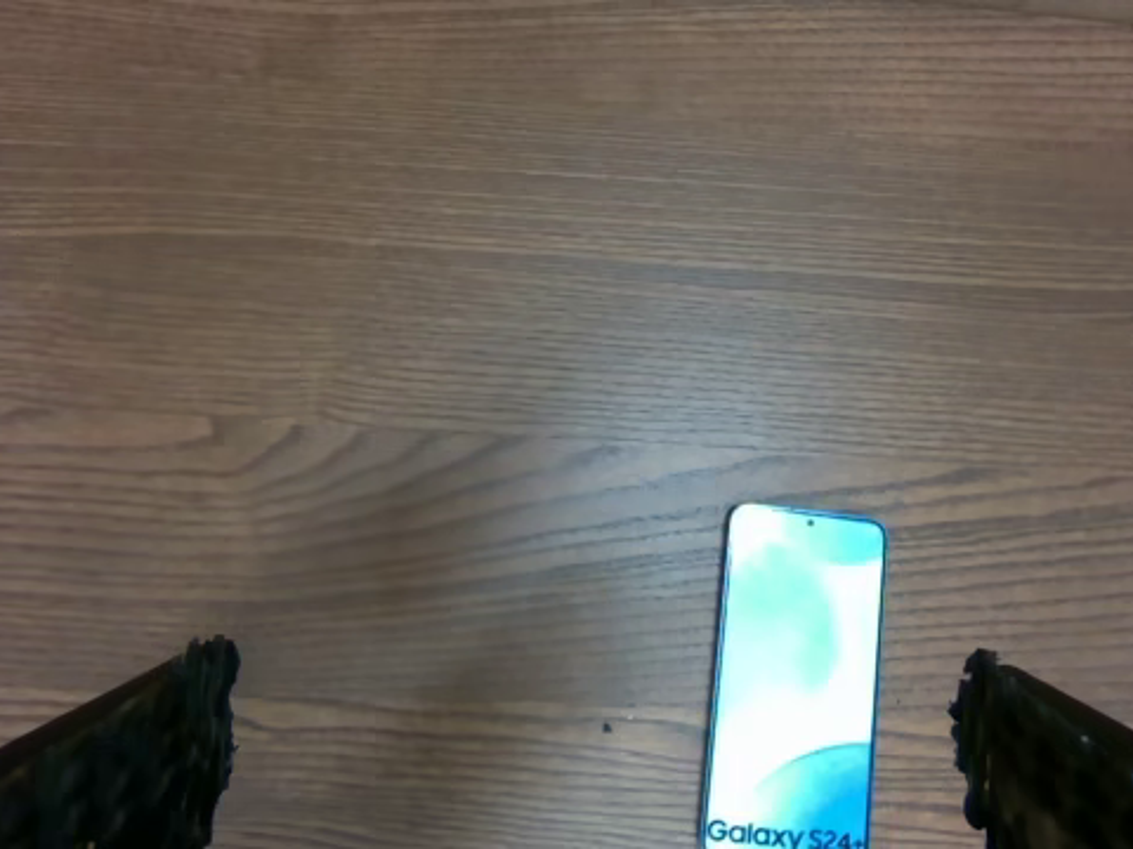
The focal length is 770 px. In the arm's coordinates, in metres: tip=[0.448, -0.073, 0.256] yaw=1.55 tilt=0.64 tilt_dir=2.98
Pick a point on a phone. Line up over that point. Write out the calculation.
Phone: at (787, 781)
Going straight down, the gripper lands at: (542, 600)
Gap right in the picture ~ 0.110 m
Gap up in the picture ~ -0.078 m
Picture right, in the arm's axes = (cos(yaw), sin(yaw)) = (cos(1.55), sin(1.55)) = (0.021, 1.000)
Picture up, in the arm's axes = (-sin(yaw), cos(yaw)) = (-1.000, 0.021)
Move = gap right * picture right + gap up * picture up = 0.110 * (0.021, 1.000) + (-0.078) * (-1.000, 0.021) = (0.080, 0.108) m
Target = tip + move = (0.448, -0.073) + (0.080, 0.108) = (0.528, 0.035) m
Length of the move = sqrt(0.080**2 + 0.108**2) = 0.134 m
Lined up before the move (within 0.02 m)? 0.134 >= 0.02, so no
